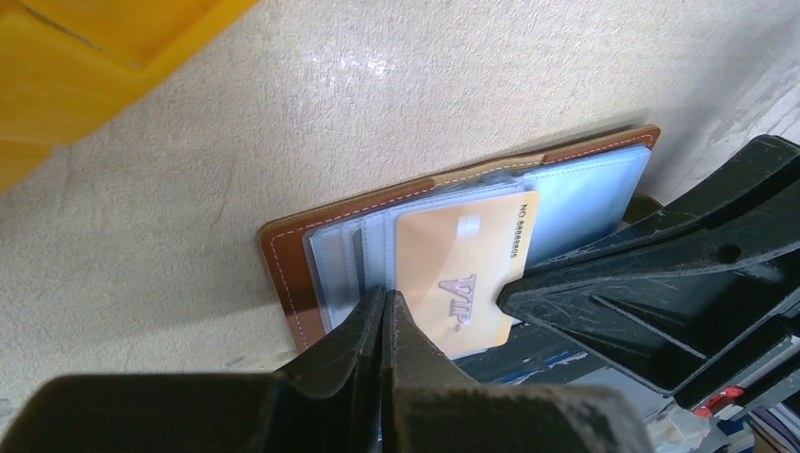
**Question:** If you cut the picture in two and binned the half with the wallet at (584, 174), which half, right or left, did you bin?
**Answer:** right

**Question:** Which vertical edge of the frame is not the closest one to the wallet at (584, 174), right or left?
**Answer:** left

